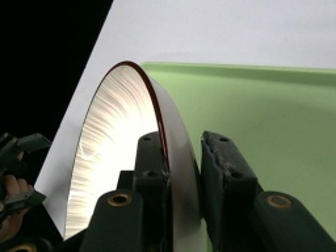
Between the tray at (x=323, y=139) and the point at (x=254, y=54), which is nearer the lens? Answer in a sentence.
In the depth comparison of the point at (x=254, y=54) and the tray at (x=323, y=139), the closer one is the tray at (x=323, y=139).
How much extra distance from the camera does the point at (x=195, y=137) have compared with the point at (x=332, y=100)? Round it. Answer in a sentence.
Taking the point at (x=332, y=100) as the reference, the point at (x=195, y=137) is farther away by 8 centimeters.
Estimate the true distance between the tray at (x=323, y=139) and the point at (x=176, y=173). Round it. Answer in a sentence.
The tray at (x=323, y=139) and the point at (x=176, y=173) are 13 centimeters apart.
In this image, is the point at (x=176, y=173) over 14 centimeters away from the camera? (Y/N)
N
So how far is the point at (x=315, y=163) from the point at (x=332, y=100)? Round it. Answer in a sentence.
The point at (x=332, y=100) lies at a distance from the point at (x=315, y=163) of about 4 centimeters.
